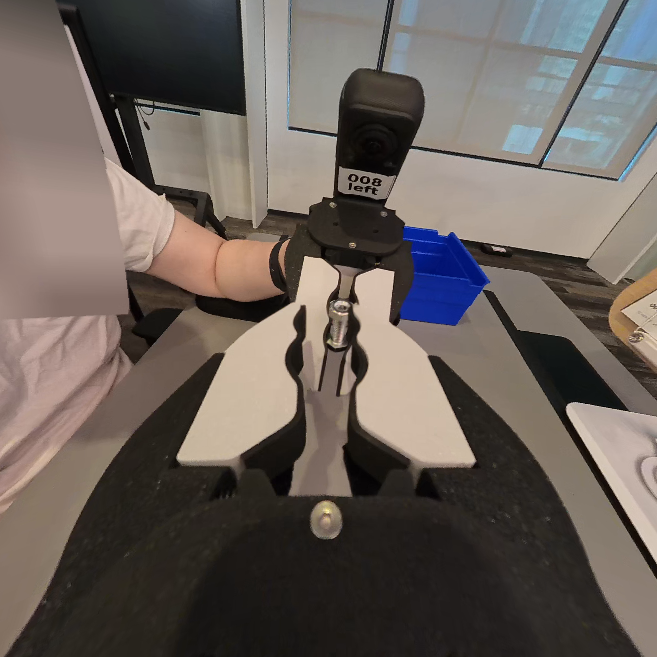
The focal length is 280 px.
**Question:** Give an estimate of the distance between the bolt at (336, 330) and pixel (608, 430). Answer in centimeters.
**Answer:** Approximately 43.5 cm.

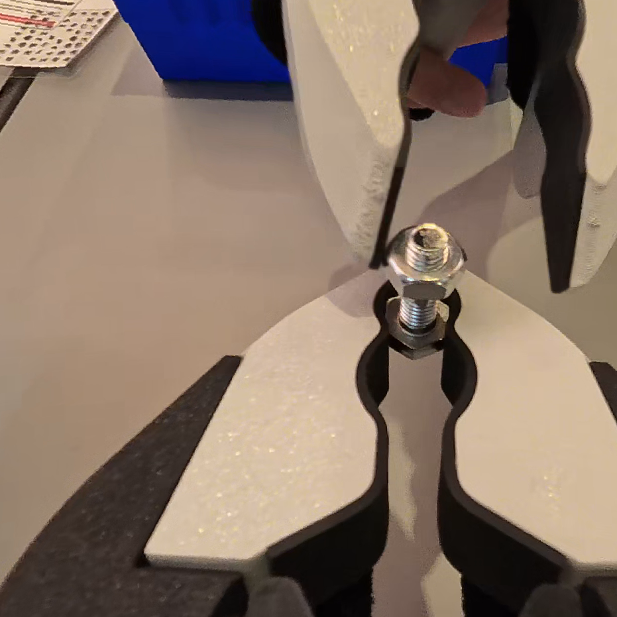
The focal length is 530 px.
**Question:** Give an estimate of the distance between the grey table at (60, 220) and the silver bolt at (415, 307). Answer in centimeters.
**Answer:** Approximately 34.9 cm.

